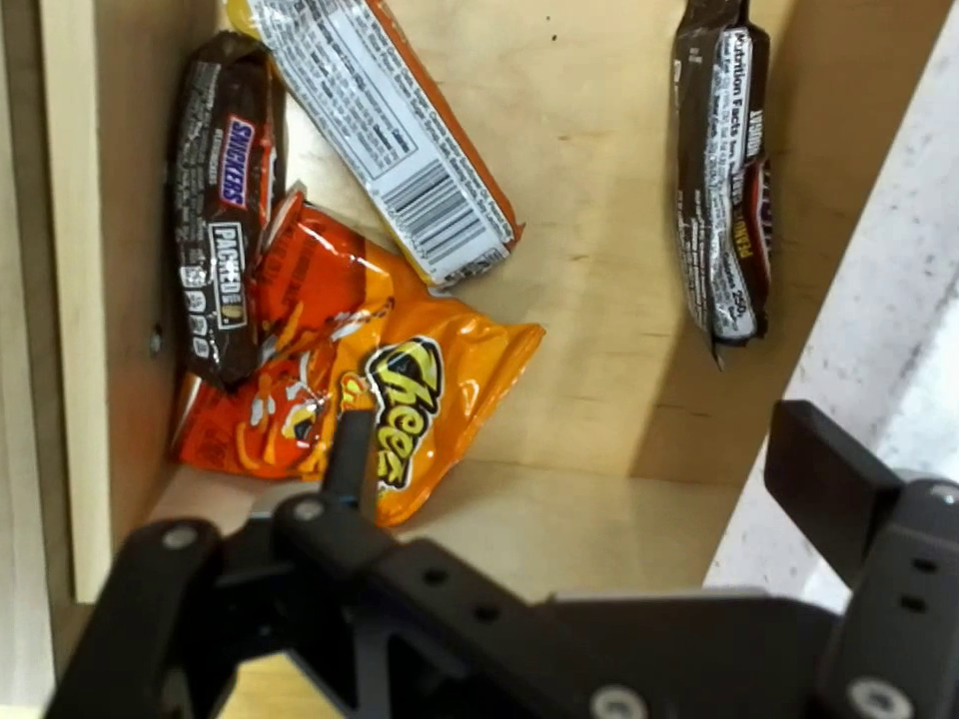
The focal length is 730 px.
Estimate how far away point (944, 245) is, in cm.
14.6
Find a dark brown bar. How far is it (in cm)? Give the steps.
Position in the image: (725, 180)
Endpoints: (676, 183), (769, 181)
Size in the image = sqrt((769 - 676)**2 + (183 - 181)**2) = 93 px
Physical size ~ 3.3 cm
Distance from the camera = focal length * physical size / size in the image = 730 * 3.3 / 93 = 25.9 cm
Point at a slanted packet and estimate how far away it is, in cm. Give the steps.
Position in the image: (391, 140)
Endpoints: (336, 153), (433, 81)
Size in the image = sqrt((433 - 336)**2 + (153 - 81)**2) = 121 px
Physical size ~ 4.0 cm
Distance from the camera = focal length * physical size / size in the image = 730 * 4.0 / 121 = 24.1 cm
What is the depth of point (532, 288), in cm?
29.6
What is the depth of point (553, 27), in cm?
25.2
